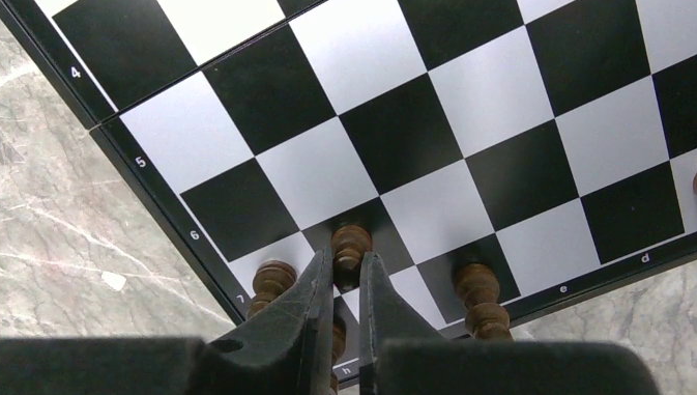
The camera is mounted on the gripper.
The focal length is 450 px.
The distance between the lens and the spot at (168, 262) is 192 mm.
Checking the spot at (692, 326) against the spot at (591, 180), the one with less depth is the spot at (591, 180).
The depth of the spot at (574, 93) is 140 mm.
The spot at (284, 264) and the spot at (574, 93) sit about 116 mm from each other.
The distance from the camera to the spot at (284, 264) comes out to 169 mm.
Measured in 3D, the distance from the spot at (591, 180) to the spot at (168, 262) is 168 mm.
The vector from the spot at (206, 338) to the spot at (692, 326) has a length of 222 mm.
